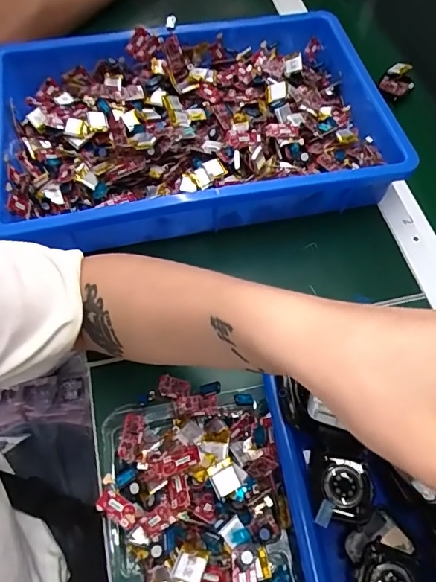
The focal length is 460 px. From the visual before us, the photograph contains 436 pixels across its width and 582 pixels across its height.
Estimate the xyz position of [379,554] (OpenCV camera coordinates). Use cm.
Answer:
(9.7, 15.8, 27.6)

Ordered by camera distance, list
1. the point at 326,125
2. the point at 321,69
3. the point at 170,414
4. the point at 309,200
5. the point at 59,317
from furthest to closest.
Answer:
the point at 321,69 → the point at 326,125 → the point at 309,200 → the point at 170,414 → the point at 59,317

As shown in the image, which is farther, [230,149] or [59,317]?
[230,149]

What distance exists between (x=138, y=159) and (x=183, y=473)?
292 millimetres

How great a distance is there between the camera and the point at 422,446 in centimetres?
15.1

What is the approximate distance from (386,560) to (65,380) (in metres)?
0.753

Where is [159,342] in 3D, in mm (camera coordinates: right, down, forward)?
(-35, 31, 274)

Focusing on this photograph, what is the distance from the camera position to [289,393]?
1.015 ft

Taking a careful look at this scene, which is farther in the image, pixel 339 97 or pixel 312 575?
pixel 339 97

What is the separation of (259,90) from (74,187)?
220 mm

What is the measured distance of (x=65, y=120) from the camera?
50.1 centimetres

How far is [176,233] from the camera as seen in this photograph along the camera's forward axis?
42.5cm

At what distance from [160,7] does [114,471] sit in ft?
2.405

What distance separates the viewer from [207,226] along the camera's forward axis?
426mm

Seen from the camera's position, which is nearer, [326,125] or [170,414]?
[170,414]

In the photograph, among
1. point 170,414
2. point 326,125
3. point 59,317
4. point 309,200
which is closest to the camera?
point 59,317

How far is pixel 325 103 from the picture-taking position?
0.489 meters

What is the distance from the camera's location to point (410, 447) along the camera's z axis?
15.3 cm

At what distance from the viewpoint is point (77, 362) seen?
0.944 metres

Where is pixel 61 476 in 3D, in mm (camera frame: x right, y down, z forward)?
(-165, 195, 485)

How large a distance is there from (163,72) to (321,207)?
25.6 cm

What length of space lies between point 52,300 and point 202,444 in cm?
13.9

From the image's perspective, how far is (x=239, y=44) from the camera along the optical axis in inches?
20.97
